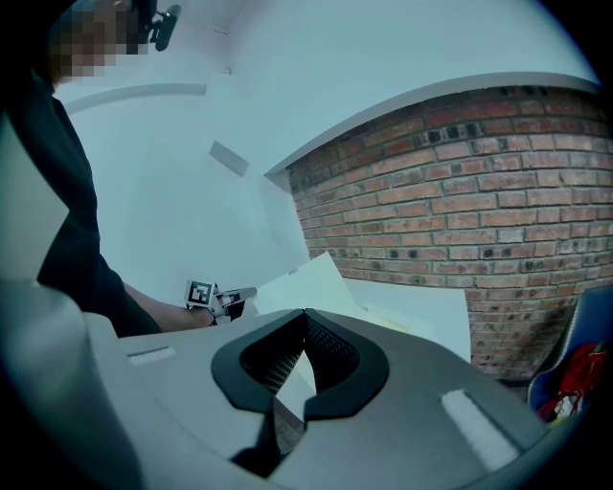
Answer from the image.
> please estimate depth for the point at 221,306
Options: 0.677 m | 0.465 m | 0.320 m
0.320 m
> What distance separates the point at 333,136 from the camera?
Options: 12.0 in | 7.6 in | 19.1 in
19.1 in
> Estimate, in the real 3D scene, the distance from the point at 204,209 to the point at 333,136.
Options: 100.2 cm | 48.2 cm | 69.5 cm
69.5 cm
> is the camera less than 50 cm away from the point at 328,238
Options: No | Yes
No
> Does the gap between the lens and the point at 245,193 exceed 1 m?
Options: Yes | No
No
